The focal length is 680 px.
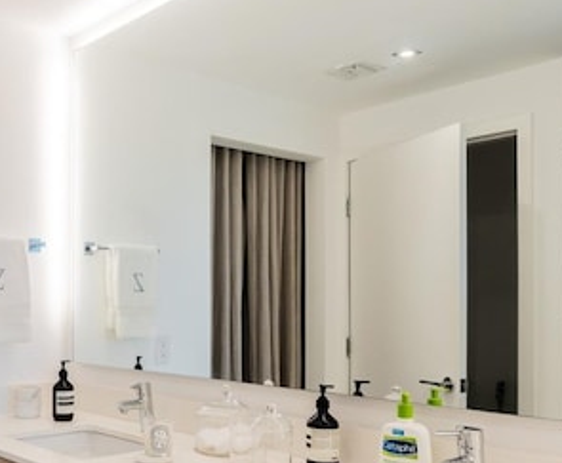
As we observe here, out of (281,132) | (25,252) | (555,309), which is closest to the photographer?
(555,309)

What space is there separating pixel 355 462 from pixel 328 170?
752 millimetres

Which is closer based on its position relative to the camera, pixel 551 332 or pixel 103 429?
pixel 551 332

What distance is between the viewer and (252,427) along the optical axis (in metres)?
1.65

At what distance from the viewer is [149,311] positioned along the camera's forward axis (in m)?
2.31

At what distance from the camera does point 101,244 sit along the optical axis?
2486 mm

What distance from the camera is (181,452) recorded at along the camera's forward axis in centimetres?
180

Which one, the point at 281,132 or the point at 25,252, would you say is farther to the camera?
the point at 25,252

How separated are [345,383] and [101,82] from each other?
1.52 meters

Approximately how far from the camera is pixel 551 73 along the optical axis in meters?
1.46

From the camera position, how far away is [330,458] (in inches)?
60.3

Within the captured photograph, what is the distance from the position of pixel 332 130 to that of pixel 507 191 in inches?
20.0

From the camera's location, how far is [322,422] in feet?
5.15

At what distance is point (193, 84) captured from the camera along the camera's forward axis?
227cm

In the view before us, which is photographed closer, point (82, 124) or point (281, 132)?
point (281, 132)

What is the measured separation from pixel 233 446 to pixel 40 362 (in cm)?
114

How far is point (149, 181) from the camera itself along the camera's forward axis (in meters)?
2.38

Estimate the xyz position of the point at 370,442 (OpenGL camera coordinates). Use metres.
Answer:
(0.21, -0.50, -1.58)

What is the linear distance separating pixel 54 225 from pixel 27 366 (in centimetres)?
55

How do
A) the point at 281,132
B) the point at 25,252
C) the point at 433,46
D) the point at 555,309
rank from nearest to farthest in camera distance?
the point at 555,309
the point at 433,46
the point at 281,132
the point at 25,252

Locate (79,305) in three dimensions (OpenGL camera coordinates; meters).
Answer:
(-0.78, -0.29, -2.54)

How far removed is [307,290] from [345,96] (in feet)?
1.68

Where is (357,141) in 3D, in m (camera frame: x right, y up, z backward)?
(0.19, 0.22, -1.78)
